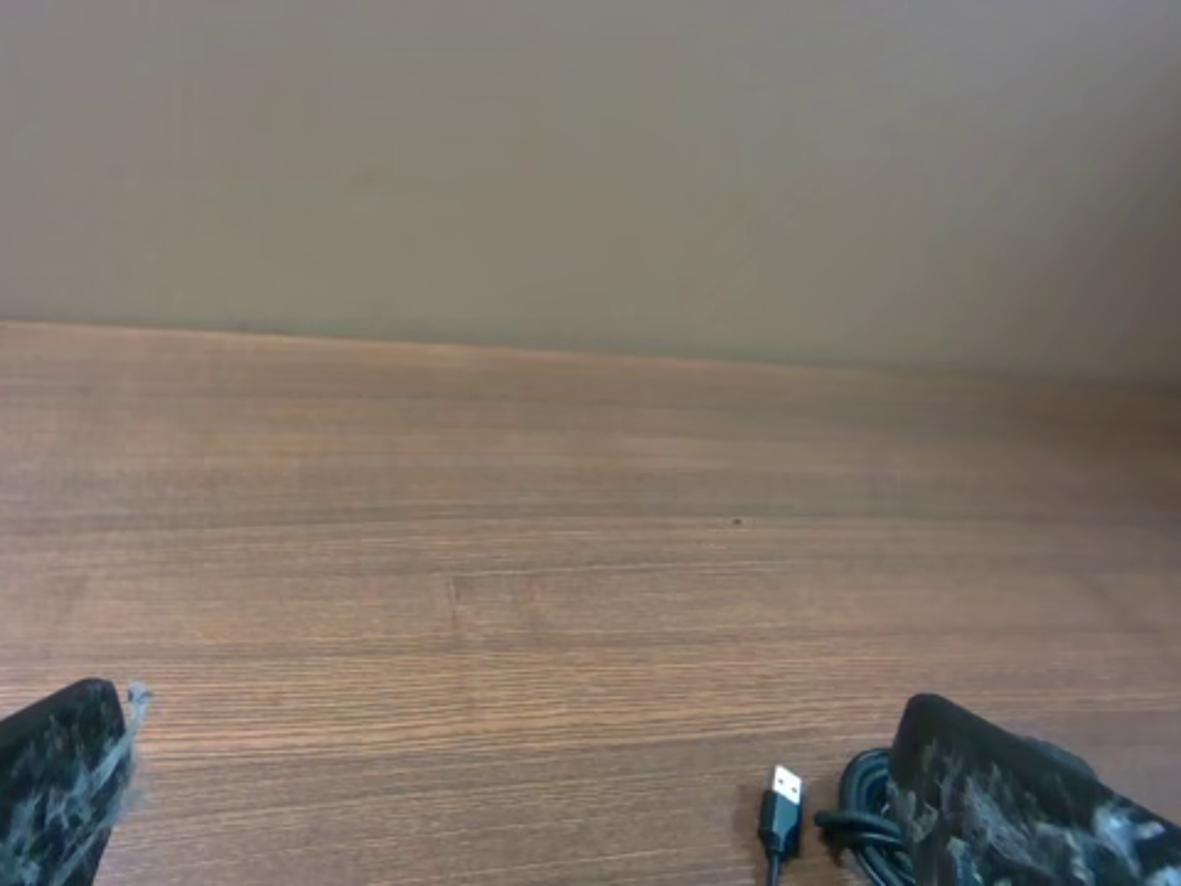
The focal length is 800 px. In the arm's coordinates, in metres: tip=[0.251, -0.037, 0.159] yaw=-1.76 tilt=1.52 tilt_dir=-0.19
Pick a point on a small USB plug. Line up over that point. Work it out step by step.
Small USB plug: pixel (783, 798)
Where the gripper would land: below the image
Error right in the image ≈ 0.118 m
Error up in the image ≈ 0.124 m
Image right, in the arm's axes = (cos(yaw), sin(yaw)) = (cos(-1.76), sin(-1.76)) = (-0.188, -0.982)
Image up, in the arm's axes = (-sin(yaw), cos(yaw)) = (0.982, -0.188)
Move = error right * image right + error up * image up = 0.118 * (-0.188, -0.982) + 0.124 * (0.982, -0.188) = (0.100, -0.139) m
Goal = tip + move = (0.251, -0.037) + (0.100, -0.139) = (0.351, -0.176) m
Distance to move = sqrt(0.100^2 + (-0.139)^2) = 0.171 m
Lined up already (within 0.02 m)? 0.171 >= 0.02, so no
